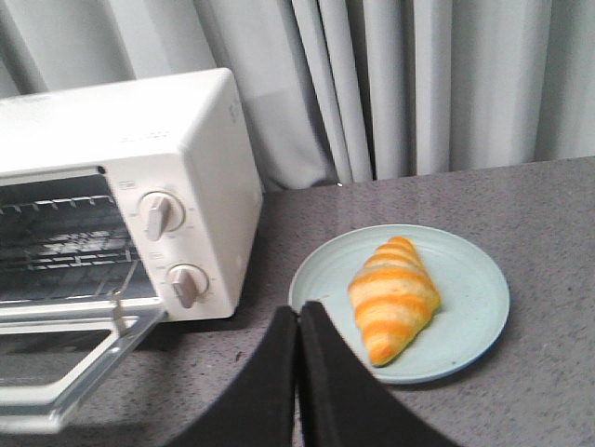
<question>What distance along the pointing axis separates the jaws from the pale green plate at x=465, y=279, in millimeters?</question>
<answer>298 millimeters</answer>
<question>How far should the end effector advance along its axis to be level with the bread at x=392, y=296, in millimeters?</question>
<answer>249 millimeters</answer>
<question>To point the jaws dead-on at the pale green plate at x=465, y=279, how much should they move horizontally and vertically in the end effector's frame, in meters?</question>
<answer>right 0.166 meters, down 0.148 meters</answer>
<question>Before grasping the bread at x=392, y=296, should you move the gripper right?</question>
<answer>yep</answer>
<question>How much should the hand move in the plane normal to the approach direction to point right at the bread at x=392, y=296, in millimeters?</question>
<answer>right 83 millimeters, down 137 millimeters</answer>
